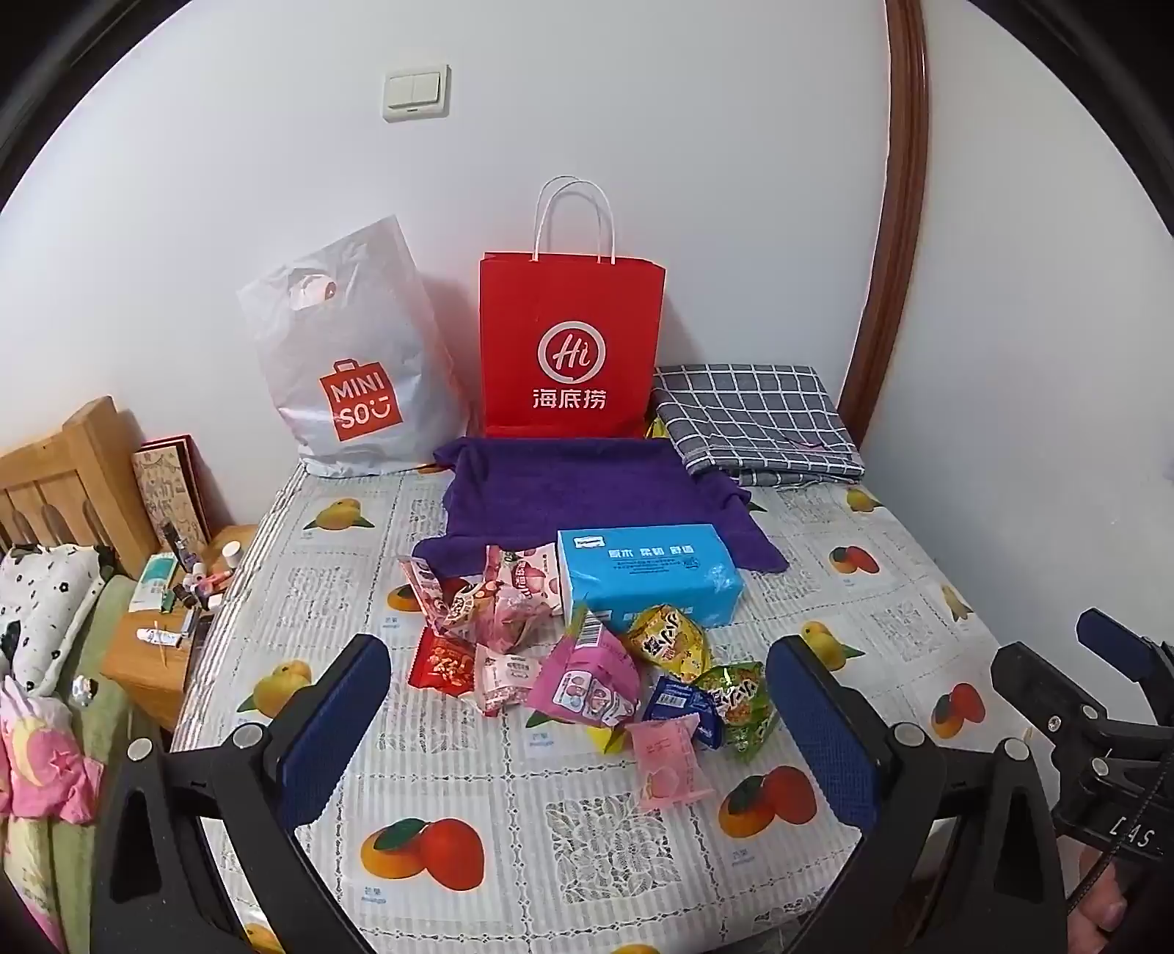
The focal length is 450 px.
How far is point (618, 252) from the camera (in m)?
0.574
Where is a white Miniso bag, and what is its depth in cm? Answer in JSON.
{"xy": [353, 360], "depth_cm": 46.0}
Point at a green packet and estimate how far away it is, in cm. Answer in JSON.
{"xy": [738, 705], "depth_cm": 29.4}
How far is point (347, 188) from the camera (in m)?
0.439
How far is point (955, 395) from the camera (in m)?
0.535
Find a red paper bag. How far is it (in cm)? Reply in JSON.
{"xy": [569, 346], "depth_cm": 53.5}
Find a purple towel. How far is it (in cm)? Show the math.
Location: (573, 492)
Opposite edges: (445, 507), (745, 503)
Apparent size = sqrt((745 - 445)^2 + (507 - 503)^2) = 300 px
Real size ≈ 34.4 cm
Depth = focal length * real size / apparent size = 450 * 34.4 / 300 = 51.6 cm
